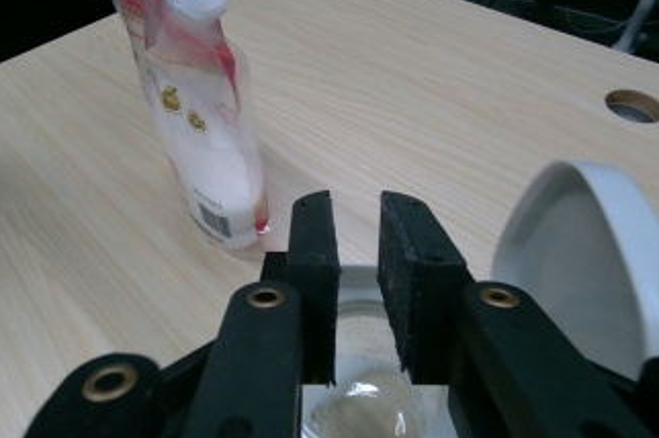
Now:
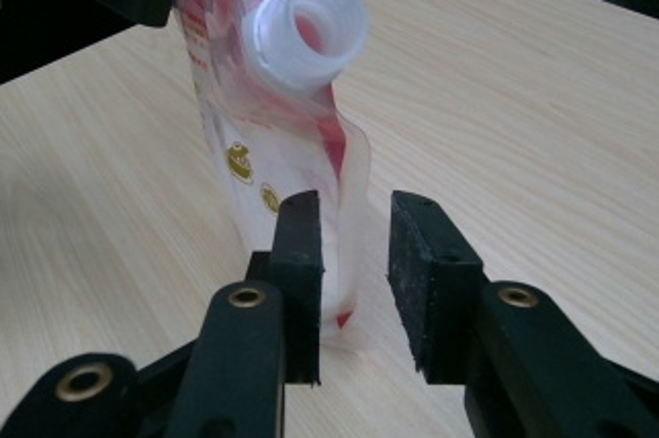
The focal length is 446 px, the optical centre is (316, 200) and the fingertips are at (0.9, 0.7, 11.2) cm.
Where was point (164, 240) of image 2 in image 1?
[114, 200]
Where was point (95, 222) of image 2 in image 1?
[50, 192]
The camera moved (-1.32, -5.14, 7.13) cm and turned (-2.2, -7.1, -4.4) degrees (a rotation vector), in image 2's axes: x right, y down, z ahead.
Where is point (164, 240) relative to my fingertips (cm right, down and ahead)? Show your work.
Same point in image 1: (114, 200)
Lens distortion: small
Without the rotation = (114, 200) rotated by (2.2, 7.1, 4.4) degrees = (178, 171)
Disparity in y = 171 - 240 = -69 px
Pixels from centre = 171 - 200 = -29 px
Depth = (focal length * move down - pixels from centre * move ahead) / disparity = (446 * (-5.14) - (-29) * 7.13) / (-69) = (-2292.44 - (-206.77)) / (-69) = -2085.67 / (-69) = 30.2 cm
Right of the camera = (x - centre x) * depth / focal length = (164 - 316) * 30.2 / 446 = -10.3 cm
Down from the camera = (y - centre y) * depth / focal length = (240 - 200) * 30.2 / 446 = 2.7 cm
From the fingertips = (right, down, depth) - fingertips = (-10.3, 2.7, 30.2) - (0.9, 0.7, 11.2) = (-11.2, 2.0, 19.0) cm
Between the fingers? no
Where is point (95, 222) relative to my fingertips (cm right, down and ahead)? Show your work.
Same point in image 1: (50, 192)
Lens distortion: small
Without the rotation = (50, 192) rotated by (2.2, 7.1, 4.4) degrees = (121, 159)
Disparity in y = 159 - 222 = -63 px
Pixels from centre = 159 - 200 = -41 px
Depth = (focal length * move down - pixels from centre * move ahead) / disparity = (446 * (-5.14) - (-41) * 7.13) / (-63) = (-2292.44 - (-292.33)) / (-63) = -2000.11 / (-63) = 31.7 cm
Right of the camera = (x - centre x) * depth / focal length = (95 - 316) * 31.7 / 446 = -15.7 cm
Down from the camera = (y - centre y) * depth / focal length = (222 - 200) * 31.7 / 446 = 1.6 cm
From the fingertips = (right, down, depth) - fingertips = (-15.7, 1.6, 31.7) - (0.9, 0.7, 11.2) = (-16.6, 0.9, 20.5) cm
Between the fingers? no
